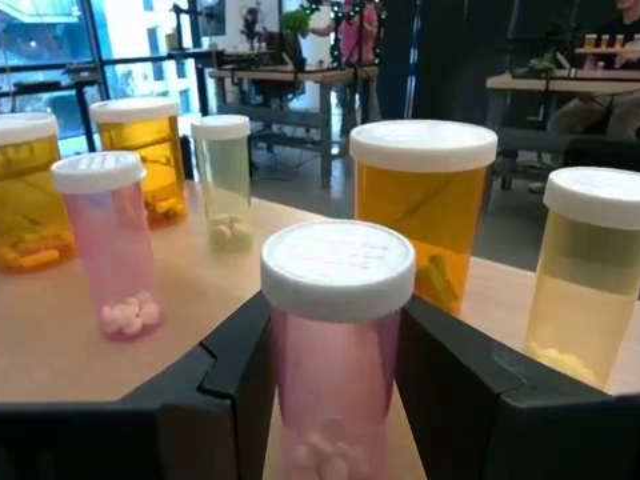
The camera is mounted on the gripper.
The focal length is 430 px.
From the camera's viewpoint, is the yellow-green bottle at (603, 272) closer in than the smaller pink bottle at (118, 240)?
Yes
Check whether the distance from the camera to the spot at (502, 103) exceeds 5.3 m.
No
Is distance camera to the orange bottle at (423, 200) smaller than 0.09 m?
No
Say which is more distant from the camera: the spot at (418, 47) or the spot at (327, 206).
spot at (418, 47)
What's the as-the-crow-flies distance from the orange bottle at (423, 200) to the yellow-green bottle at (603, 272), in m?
0.05
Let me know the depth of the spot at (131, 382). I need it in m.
0.13
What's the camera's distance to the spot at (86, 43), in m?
3.51
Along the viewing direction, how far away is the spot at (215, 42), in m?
3.44
